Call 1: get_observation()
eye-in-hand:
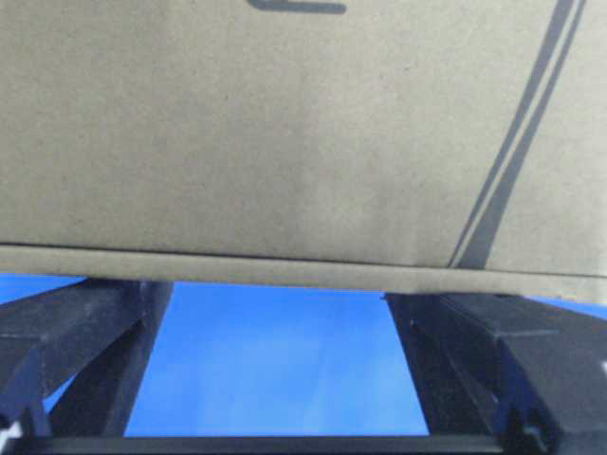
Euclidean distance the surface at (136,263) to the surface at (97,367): 4.4 cm
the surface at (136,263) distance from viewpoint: 10.1 cm
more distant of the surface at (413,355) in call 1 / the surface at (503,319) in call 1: the surface at (413,355) in call 1
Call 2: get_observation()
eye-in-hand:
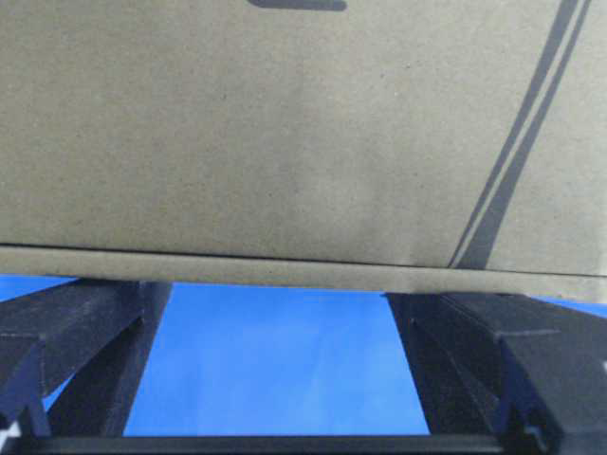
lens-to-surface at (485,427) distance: 11.9 cm
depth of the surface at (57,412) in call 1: 12.5 cm
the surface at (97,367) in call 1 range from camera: 13.3 cm
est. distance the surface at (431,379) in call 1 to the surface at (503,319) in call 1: 3.6 cm
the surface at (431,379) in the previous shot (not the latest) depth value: 13.0 cm
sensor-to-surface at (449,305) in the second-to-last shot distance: 11.1 cm
